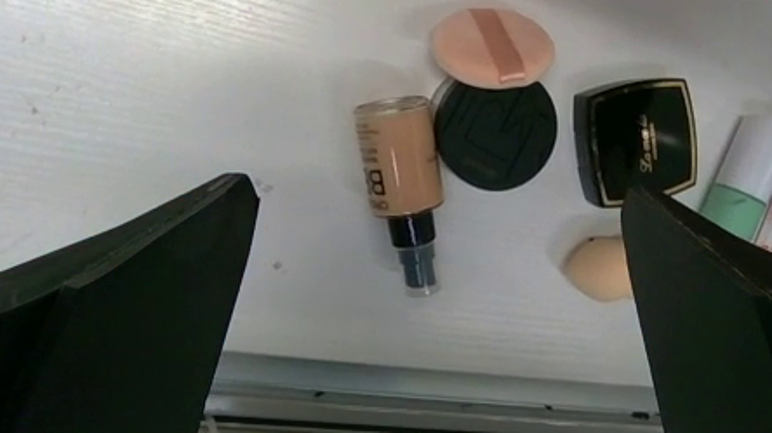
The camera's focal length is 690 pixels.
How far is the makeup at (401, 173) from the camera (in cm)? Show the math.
Real size ≈ 9.6 cm
Edge pixels: (391, 100), (419, 295)
Apparent size = √((419 - 391)² + (295 - 100)²) = 197 px
Depth = focal length · real size / apparent size = 690 · 9.6 / 197 = 33.6 cm
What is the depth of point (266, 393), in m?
0.34
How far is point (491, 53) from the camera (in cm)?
31.9
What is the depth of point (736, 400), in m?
0.09
